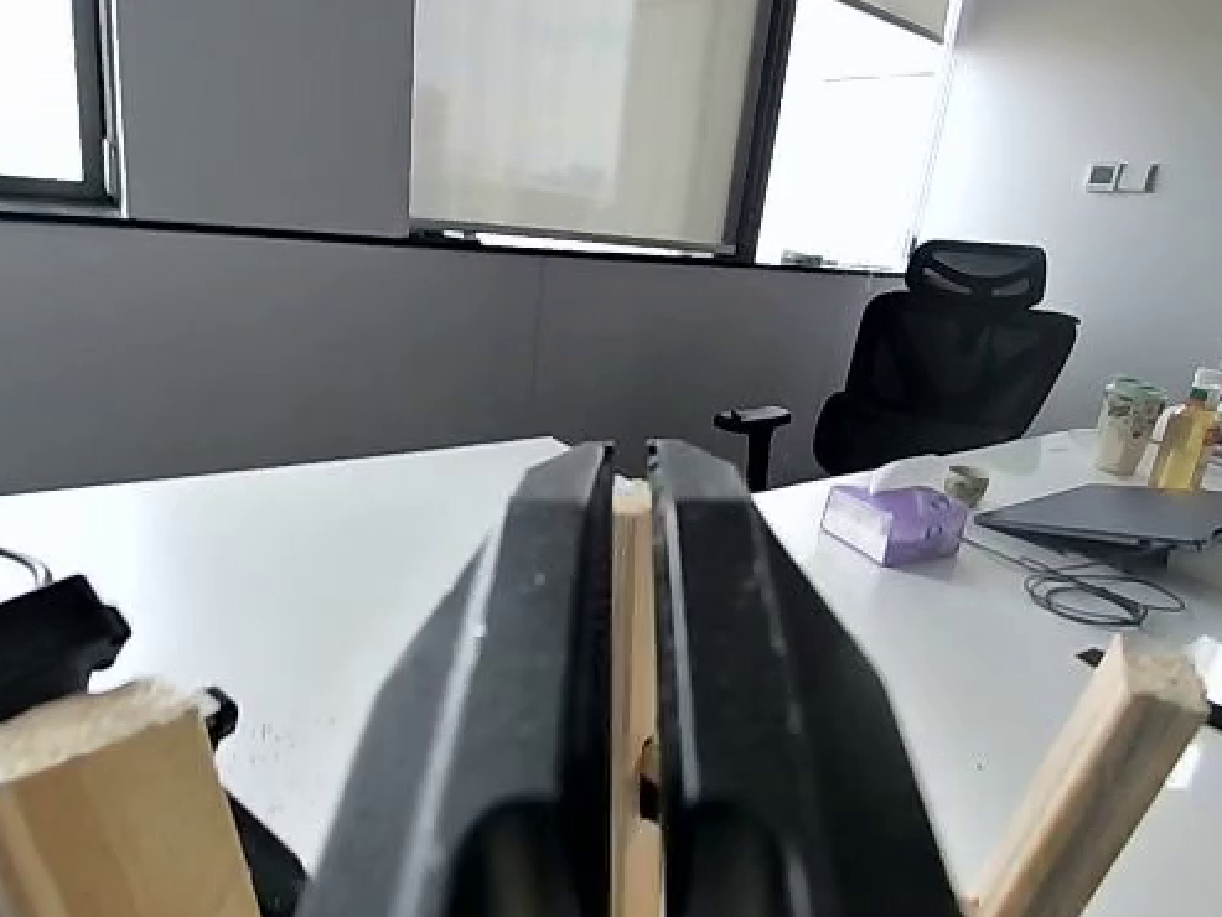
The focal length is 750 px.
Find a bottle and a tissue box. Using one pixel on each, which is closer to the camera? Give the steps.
Bottle: pixel (1193, 427), depth ≈ 109.4 cm
Tissue box: pixel (896, 526), depth ≈ 78.3 cm
Compare the depths: 78.3 < 109.4
Closer: tissue box
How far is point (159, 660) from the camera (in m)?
0.511
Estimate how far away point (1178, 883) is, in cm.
42.5
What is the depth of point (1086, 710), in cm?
11.8
